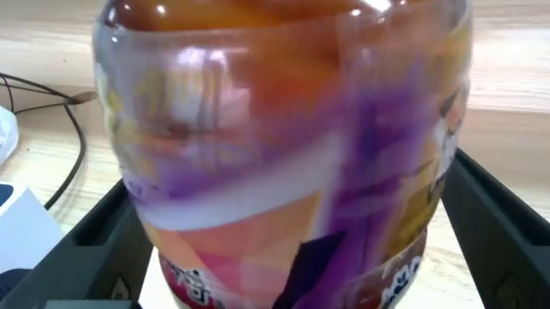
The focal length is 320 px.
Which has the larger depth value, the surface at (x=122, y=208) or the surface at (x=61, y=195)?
The surface at (x=61, y=195)
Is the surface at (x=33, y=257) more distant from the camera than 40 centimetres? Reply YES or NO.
NO
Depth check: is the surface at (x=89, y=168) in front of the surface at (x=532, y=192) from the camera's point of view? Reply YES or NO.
NO
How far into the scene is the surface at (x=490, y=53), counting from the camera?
31.1 centimetres
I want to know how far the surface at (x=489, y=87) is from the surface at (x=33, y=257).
42.3 centimetres
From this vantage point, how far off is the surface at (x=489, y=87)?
32.9 centimetres
